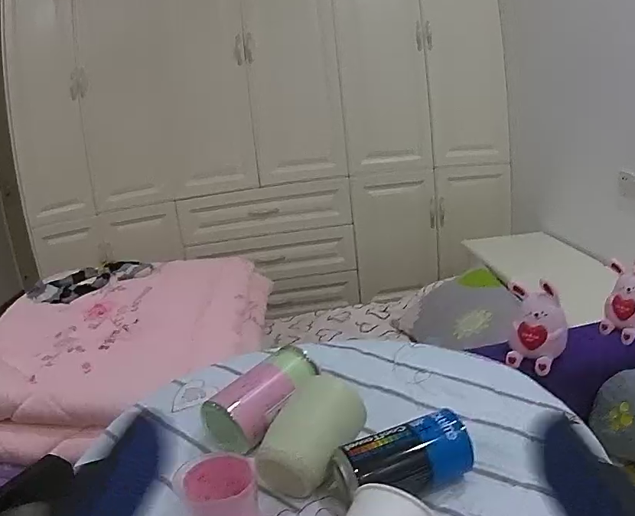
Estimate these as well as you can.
How far is the spot at pixel 154,312 from me, looking through this camera? Looks like 1.3 metres.
does the spot at pixel 219,191 sit further than 5 metres away from the lens Nope
At what distance from the camera does the spot at pixel 122,88 appear? 1.9 metres, roughly.
The spot at pixel 170,330 is how far from the camera? It's roughly 1.2 metres from the lens.
Let me know the depth of the spot at pixel 21,119. The camera is 1.9 metres from the spot at pixel 21,119.
What's the distance from my viewpoint to the spot at pixel 398,336? About 1.5 metres from the camera.
